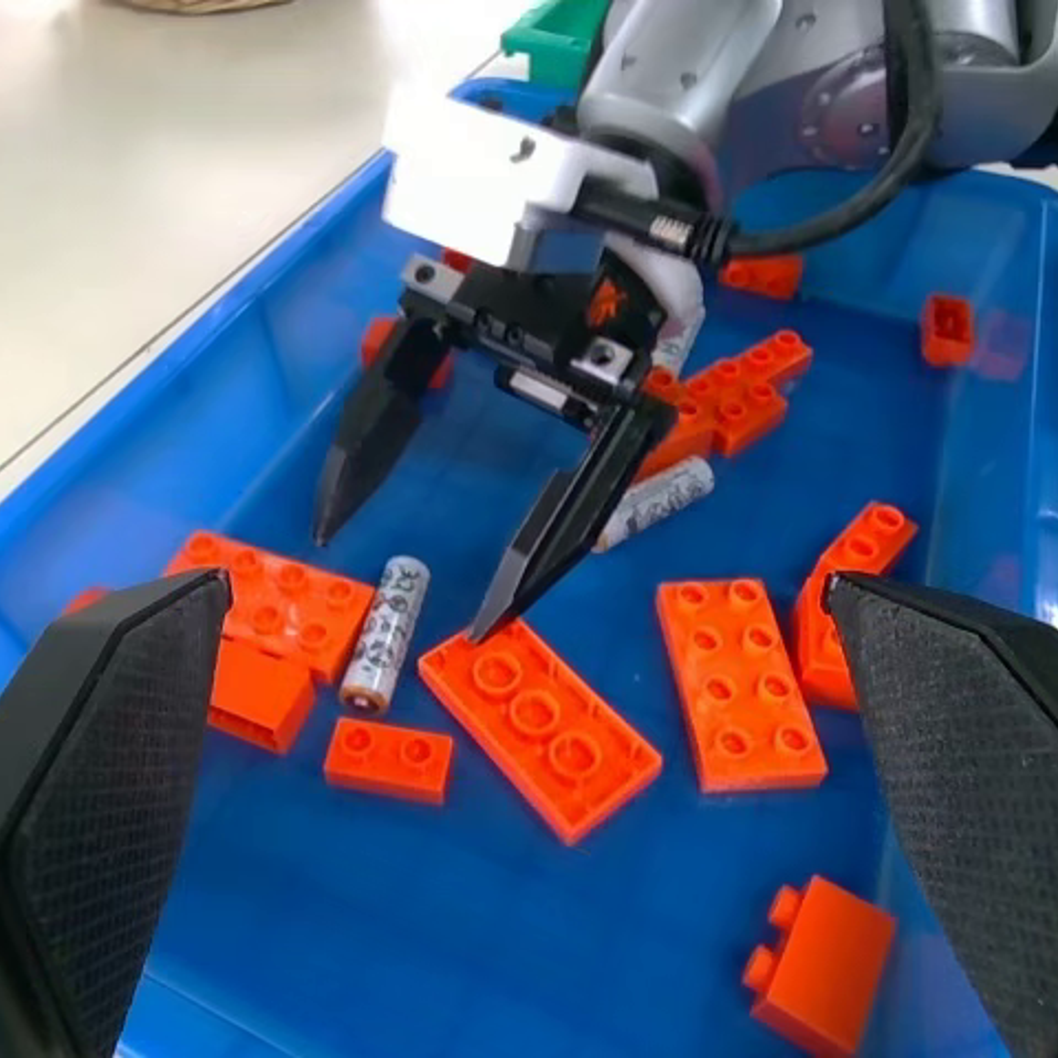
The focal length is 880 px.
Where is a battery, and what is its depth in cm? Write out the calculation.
Position in the image: (386, 635)
Edge pixels: (359, 710), (416, 557)
Span in the image = √((416 − 359)² + (710 − 557)²) = 163 px
True span ≈ 4.6 cm
Distance from the camera = focal length × true span ÷ span in the image = 880 × 4.6 ÷ 163 = 24.8 cm
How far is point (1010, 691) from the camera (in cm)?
6.9
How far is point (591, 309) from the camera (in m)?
0.219
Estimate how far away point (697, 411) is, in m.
0.279
